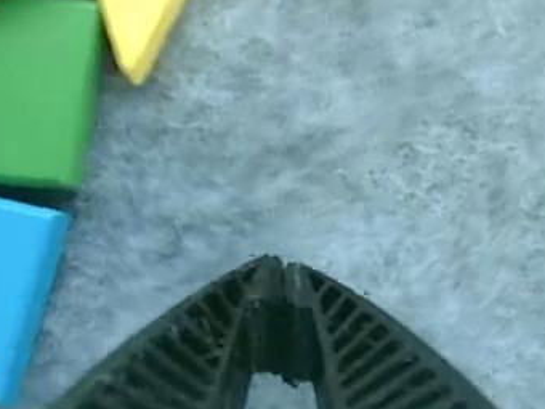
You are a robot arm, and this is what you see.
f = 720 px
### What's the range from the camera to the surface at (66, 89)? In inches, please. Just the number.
5.2

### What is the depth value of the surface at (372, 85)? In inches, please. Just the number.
5.4

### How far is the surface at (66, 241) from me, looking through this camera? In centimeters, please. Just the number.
14.1

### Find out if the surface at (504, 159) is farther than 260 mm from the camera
No.

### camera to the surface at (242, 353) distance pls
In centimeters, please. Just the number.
11.1

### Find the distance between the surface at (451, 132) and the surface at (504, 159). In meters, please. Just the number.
0.011

